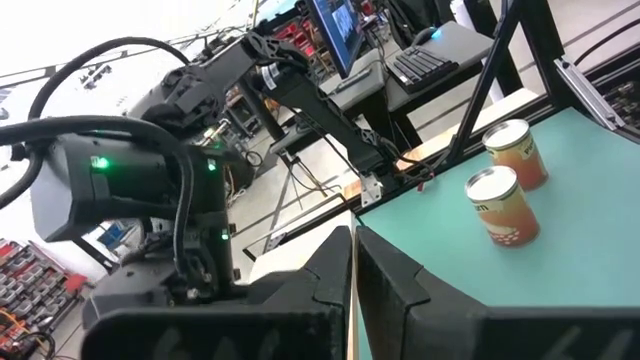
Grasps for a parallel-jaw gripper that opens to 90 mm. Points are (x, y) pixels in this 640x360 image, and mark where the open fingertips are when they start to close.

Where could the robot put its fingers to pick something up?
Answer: [[466, 210], [531, 185]]

